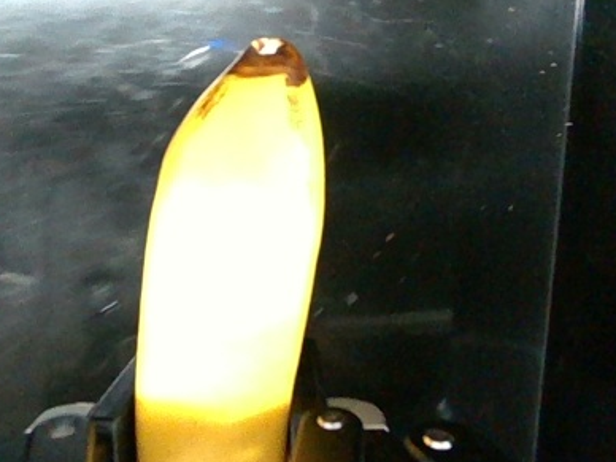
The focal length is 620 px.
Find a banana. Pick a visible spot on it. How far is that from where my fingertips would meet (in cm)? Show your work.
Where the fingertips would meet: at (225, 376), depth ≈ 16.4 cm
Banana: at (238, 204), depth ≈ 11.2 cm
Forward = object depth - fingertip depth = 11.2 - 16.4 = -5.2 cm
Right of the fingertips ≈ 0.6 cm
Down from the fingertips ≈ -5.1 cm
Total distance = √(forward² + right² + down²) = √((-5.2)² + 0.6² + (-5.1)²) = 7.3 cm
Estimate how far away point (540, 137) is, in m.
0.20
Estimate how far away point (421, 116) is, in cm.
19.5
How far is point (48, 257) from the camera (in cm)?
19.8
